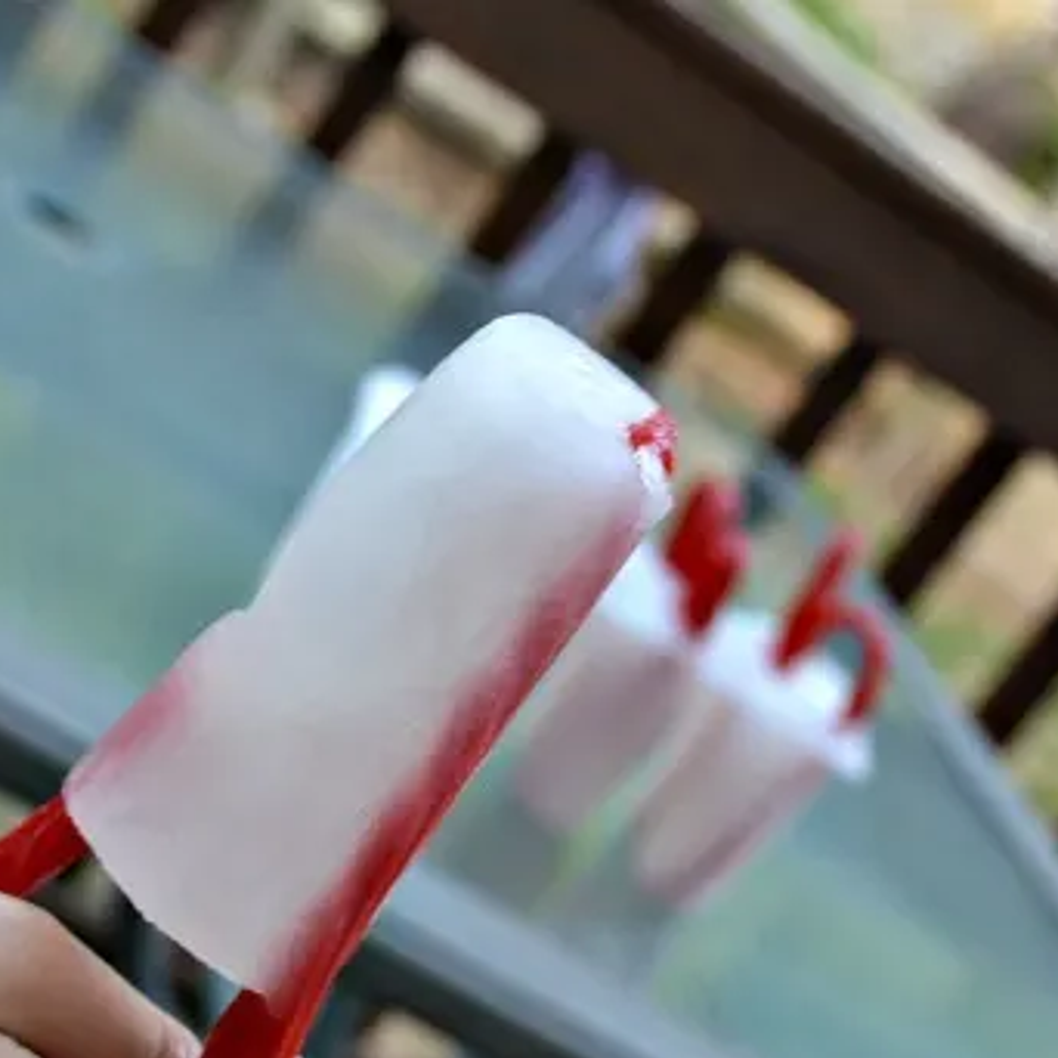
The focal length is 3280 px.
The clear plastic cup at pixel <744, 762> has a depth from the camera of 76.9 centimetres.
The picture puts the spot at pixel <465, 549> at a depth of 46.8 centimetres.
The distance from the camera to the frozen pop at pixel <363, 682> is 47.4 centimetres.
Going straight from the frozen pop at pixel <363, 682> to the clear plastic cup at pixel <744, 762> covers 31.0 centimetres.
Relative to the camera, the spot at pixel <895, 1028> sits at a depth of 78.9 centimetres.
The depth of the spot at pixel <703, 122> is 101.1 centimetres.
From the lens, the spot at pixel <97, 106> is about 94.3 centimetres away.
